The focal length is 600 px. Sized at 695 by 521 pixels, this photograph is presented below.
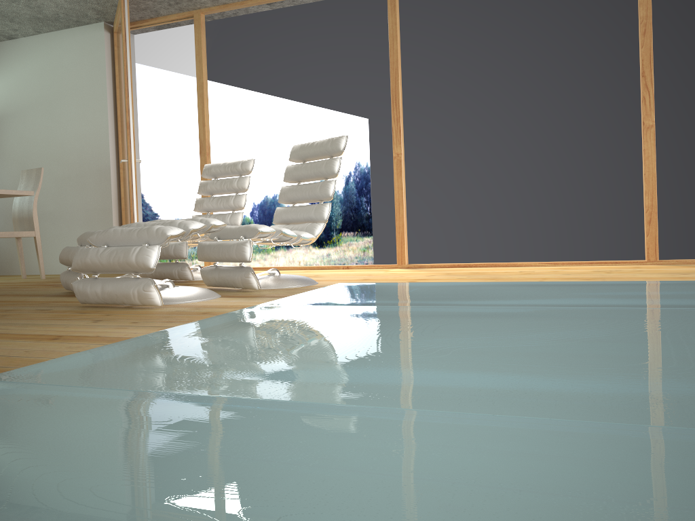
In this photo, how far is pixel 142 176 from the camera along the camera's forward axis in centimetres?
2098

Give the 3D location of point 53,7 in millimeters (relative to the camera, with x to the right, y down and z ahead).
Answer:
(-2652, -2121, 5436)

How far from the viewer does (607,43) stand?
4.44 metres

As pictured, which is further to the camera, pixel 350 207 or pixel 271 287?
pixel 350 207

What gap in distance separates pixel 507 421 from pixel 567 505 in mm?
312

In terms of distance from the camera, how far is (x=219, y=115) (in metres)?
5.59

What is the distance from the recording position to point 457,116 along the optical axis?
484 cm

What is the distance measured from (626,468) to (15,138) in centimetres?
681

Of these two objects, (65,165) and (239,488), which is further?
(65,165)

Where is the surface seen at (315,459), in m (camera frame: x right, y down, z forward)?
(-0.05, 0.32, 0.88)

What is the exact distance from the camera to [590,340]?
169 cm

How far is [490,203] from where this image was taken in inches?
188

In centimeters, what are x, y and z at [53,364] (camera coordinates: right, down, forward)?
(-80, 33, 164)

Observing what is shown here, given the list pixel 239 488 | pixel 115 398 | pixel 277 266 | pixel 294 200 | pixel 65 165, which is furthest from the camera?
pixel 65 165

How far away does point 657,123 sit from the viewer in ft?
14.3

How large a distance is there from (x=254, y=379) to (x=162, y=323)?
3.54 feet

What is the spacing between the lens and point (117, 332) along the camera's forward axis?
7.09 feet

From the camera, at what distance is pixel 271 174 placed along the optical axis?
543cm

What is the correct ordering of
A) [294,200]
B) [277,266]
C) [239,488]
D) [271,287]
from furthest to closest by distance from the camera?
1. [277,266]
2. [294,200]
3. [271,287]
4. [239,488]

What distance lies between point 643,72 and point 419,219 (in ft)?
6.42

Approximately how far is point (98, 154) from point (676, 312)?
5.34 m

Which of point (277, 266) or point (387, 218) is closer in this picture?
point (387, 218)

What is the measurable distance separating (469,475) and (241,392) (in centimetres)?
61
